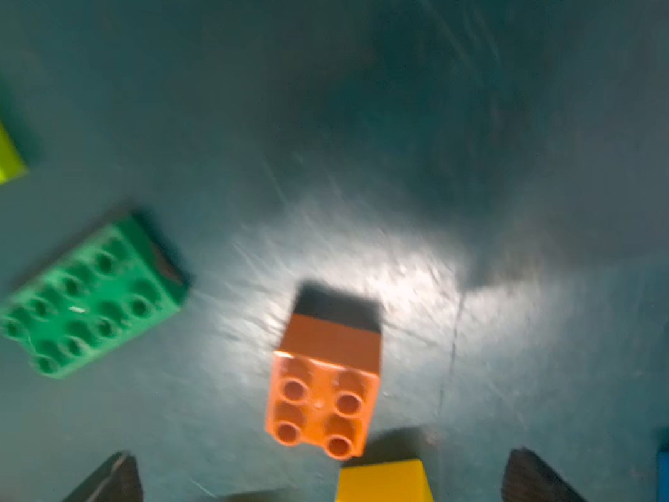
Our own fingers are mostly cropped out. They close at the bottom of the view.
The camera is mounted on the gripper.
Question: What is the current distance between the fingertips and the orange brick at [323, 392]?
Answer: around 1.4 inches

